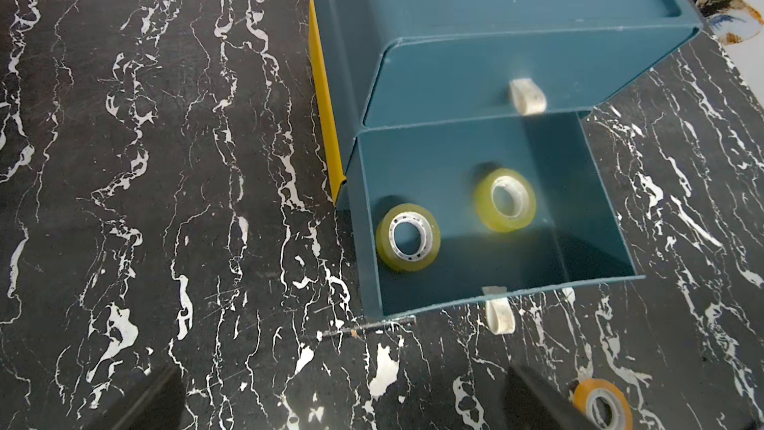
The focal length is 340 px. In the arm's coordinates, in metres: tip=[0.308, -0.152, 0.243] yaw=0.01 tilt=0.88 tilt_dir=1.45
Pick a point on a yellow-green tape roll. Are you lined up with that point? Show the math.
Yellow-green tape roll: pixel (412, 214)
Going straight down, the gripper lands at: (305, 357)
Error right in the image ≈ 0.077 m
Error up in the image ≈ 0.100 m
Image right, in the arm's axes = (cos(yaw), sin(yaw)) = (cos(0.01), sin(0.01)) = (1.000, 0.010)
Image up, in the arm's axes = (-sin(yaw), cos(yaw)) = (-0.010, 1.000)
Move = error right · image right + error up · image up = 0.077 · (1.000, 0.010) + 0.100 · (-0.010, 1.000) = (0.076, 0.101) m
Goal = tip + move = (0.308, -0.152) + (0.076, 0.101) = (0.384, -0.051) m
Length of the move = √(0.076² + 0.101²) = 0.126 m
Lined up (within 0.02 m)? 0.126 ≥ 0.02, so no
